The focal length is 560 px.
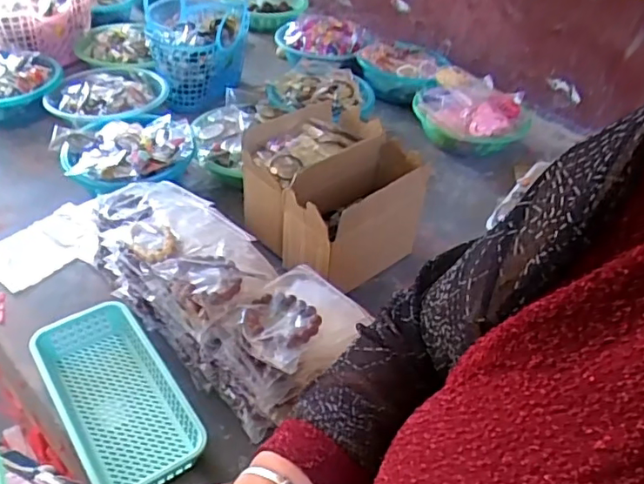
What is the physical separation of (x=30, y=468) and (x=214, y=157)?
1.976 feet

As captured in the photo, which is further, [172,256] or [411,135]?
[411,135]

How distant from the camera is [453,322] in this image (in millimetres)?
347

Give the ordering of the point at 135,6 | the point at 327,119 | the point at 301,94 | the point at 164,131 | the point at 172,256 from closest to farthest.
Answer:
the point at 172,256 < the point at 327,119 < the point at 164,131 < the point at 301,94 < the point at 135,6

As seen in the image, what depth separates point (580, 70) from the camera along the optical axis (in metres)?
1.249

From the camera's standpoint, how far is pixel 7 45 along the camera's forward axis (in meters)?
1.292

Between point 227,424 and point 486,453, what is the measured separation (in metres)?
0.490

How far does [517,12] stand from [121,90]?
870 millimetres

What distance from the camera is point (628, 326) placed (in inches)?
8.85

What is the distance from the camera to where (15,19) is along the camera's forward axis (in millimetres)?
1239

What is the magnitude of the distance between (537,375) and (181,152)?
0.848m

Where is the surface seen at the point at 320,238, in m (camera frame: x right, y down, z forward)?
(-0.002, -0.005, 0.771)

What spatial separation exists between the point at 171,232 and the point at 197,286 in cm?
10.8

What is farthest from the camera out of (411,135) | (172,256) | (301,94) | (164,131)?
(411,135)

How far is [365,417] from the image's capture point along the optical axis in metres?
0.373

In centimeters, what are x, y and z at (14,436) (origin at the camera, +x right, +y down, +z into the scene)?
(-48.1, 30.4, 85.5)

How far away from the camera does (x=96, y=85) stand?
45.97 inches

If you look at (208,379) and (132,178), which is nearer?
(208,379)

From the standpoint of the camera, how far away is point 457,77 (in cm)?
122.9

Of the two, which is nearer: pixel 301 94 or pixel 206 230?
pixel 206 230

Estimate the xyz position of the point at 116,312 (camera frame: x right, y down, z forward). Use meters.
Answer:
(-0.290, 0.100, 0.778)

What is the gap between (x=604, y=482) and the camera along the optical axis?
21.1 cm

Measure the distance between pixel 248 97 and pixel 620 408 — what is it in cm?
102.2
